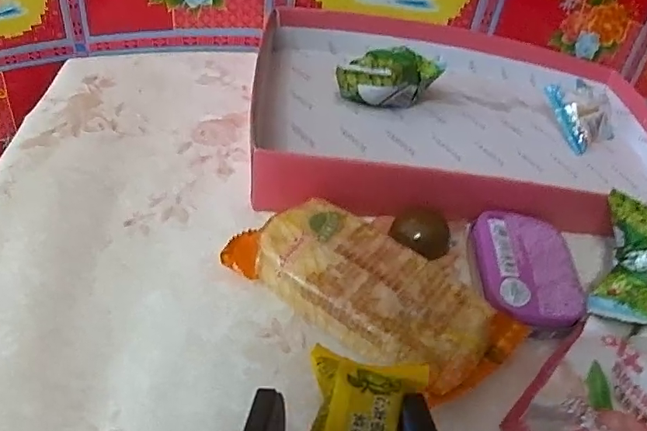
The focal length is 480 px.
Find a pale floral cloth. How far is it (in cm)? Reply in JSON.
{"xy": [84, 297], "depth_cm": 16.5}
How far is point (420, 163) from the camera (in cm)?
23.9
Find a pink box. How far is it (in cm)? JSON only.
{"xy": [278, 157], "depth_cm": 18.0}
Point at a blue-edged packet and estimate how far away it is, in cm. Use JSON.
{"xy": [577, 114], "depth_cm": 27.1}
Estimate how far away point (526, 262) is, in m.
0.184
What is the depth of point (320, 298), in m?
0.160
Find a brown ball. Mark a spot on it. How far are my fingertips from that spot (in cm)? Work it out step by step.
Where the fingertips would meet: pixel (334, 405), depth ~ 13.1 cm
Brown ball: pixel (419, 234), depth ~ 18.9 cm
Forward = object depth - fingertip depth = 18.9 - 13.1 = 5.8 cm
Right of the fingertips ~ 3.4 cm
Down from the fingertips ~ -5.4 cm
Total distance = sqrt(forward**2 + right**2 + down**2) = sqrt(5.8**2 + 3.4**2 + (-5.4)**2) = 8.6 cm
